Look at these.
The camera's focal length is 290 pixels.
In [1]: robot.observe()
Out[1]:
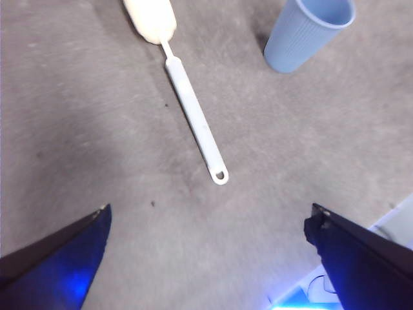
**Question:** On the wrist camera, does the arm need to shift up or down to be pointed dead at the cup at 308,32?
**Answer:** up

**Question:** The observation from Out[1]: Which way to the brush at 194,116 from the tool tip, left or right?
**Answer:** left

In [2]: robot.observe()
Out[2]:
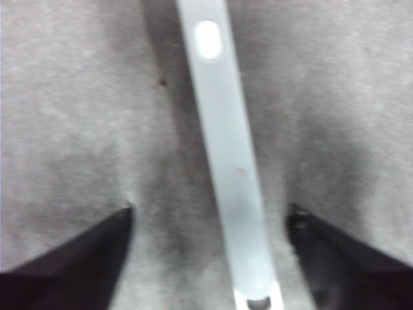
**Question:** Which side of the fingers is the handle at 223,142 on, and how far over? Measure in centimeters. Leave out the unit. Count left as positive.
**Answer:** -0.4

